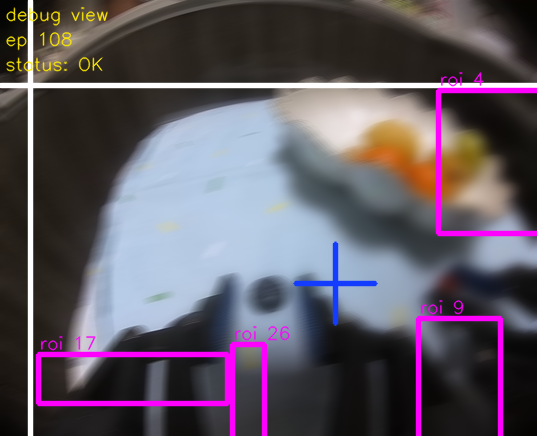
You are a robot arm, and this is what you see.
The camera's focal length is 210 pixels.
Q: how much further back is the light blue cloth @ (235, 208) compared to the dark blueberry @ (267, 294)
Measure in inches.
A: 2.1 inches
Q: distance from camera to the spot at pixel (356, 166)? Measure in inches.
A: 4.2 inches
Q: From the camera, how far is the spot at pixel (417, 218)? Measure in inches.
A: 4.4 inches
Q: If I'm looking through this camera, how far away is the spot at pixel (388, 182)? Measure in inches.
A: 3.7 inches
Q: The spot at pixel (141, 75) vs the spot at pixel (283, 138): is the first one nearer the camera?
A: nope
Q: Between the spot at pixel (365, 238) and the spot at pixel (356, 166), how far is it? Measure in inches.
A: 2.4 inches
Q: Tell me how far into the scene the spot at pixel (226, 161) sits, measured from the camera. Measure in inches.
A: 8.2 inches
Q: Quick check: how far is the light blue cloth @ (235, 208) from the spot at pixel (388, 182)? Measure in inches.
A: 4.5 inches
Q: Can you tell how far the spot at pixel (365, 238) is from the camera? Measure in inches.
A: 5.7 inches
